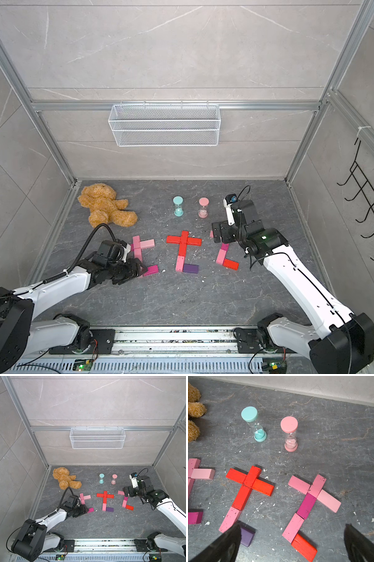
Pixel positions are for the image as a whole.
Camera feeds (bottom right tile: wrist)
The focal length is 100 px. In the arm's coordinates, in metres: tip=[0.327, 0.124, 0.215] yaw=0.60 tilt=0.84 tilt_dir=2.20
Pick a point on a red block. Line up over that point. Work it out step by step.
Red block: at (303, 546)
Where the gripper would land: (296, 519)
Offset right in the image ~ 0.018 m
Offset up in the image ~ -0.057 m
Image right, in the arm's axes = (cos(yaw), sin(yaw)) = (cos(0.60), sin(0.60)) = (0.825, 0.565)
Image up, in the arm's axes = (-sin(yaw), cos(yaw)) = (-0.565, 0.825)
Move = offset right * image right + offset up * image up = 0.018 * (0.825, 0.565) + (-0.057) * (-0.565, 0.825) = (0.047, -0.037) m
New position = tip + move = (0.327, 0.124) + (0.047, -0.037) = (0.374, 0.087) m
Distance to move = sqrt(0.047**2 + (-0.037)**2) = 0.060 m
Lined up already (within 0.02 m)? 0.060 >= 0.02, so no
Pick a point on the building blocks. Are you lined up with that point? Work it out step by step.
Building blocks: at (251, 478)
Where the gripper would land: (296, 519)
Offset right in the image ~ -0.133 m
Offset up in the image ~ 0.100 m
Image right, in the arm's axes = (cos(yaw), sin(yaw)) = (cos(0.60), sin(0.60)) = (0.825, 0.565)
Image up, in the arm's axes = (-sin(yaw), cos(yaw)) = (-0.565, 0.825)
Move = offset right * image right + offset up * image up = -0.133 * (0.825, 0.565) + 0.100 * (-0.565, 0.825) = (-0.166, 0.007) m
New position = tip + move = (0.327, 0.124) + (-0.166, 0.007) = (0.161, 0.131) m
Distance to move = sqrt((-0.166)**2 + 0.007**2) = 0.166 m
Lined up (within 0.02 m)? 0.166 >= 0.02, so no
